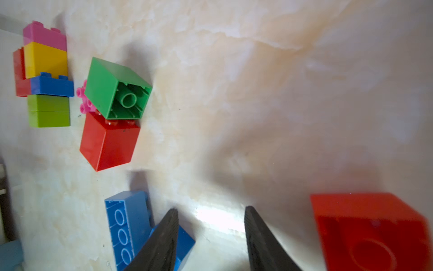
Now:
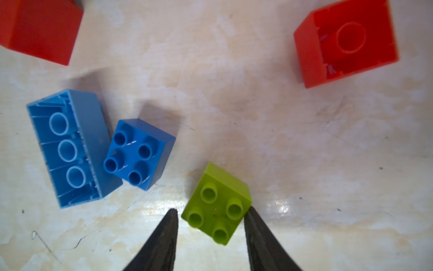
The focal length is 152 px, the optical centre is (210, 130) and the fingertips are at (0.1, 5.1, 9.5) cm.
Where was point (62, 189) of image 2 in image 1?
[118, 260]
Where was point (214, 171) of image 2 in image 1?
out of view
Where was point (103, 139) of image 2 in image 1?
[145, 229]
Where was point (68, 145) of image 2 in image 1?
[122, 233]
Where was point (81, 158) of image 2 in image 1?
[129, 244]
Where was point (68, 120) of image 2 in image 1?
[124, 216]
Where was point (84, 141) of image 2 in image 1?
[130, 235]
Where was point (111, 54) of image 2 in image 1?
[155, 161]
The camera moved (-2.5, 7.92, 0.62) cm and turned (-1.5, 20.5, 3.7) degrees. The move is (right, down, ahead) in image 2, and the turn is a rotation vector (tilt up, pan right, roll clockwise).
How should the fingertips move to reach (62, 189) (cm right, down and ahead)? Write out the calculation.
Same point in image 1: (118, 260)
Lens distortion: small
Without the rotation = (118, 260) rotated by (1.5, -20.5, -3.7) degrees = (36, 307)
Shift in y = 307 − 189 = 118 px
Pixels from centre = 307 − 130 = 177 px
Depth = (focal length × move down − pixels from centre × move ahead) ÷ shift = (152 × 7.92 − 177 × 0.62) ÷ 118 = (1203.84 − 109.74) ÷ 118 = 1094.1 ÷ 118 = 9.3 cm
Right of the camera ≈ -9.1 cm
Down from the camera ≈ 3.4 cm
Offset = (right, down, depth) − fingertips = (-9.1, 3.4, 9.3) − (0.1, 5.1, 9.5) = (-9.2, -1.7, -0.2) cm
Between the fingers? no
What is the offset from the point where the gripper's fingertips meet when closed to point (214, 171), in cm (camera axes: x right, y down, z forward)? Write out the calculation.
Same point in image 1: out of view, so can't triangulate
Estimated depth ≈ 9.7 cm
Right of the camera ≈ 0.2 cm
Down from the camera ≈ 2.4 cm
Offset = (right, down, depth) − fingertips = (0.2, 2.4, 9.7) − (0.1, 5.1, 9.5) = (0.1, -2.7, 0.2) cm
Between the fingers? no
